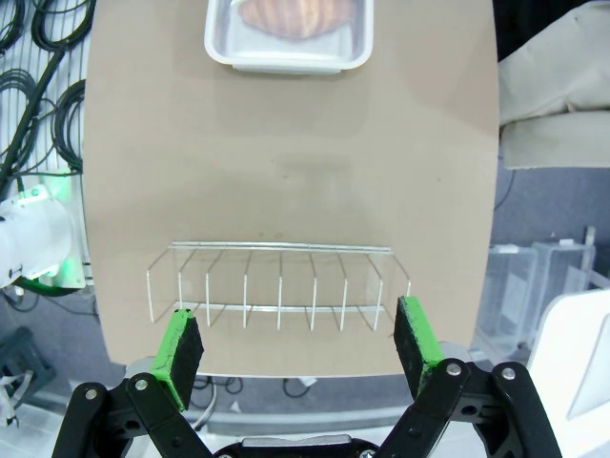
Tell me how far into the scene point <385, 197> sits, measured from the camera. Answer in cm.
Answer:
45.1 cm
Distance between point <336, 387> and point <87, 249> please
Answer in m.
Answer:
1.364 m
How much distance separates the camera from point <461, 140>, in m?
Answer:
0.437 m
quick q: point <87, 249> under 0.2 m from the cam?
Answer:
No
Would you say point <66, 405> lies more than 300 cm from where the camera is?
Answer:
No
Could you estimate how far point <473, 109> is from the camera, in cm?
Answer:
42.8 cm
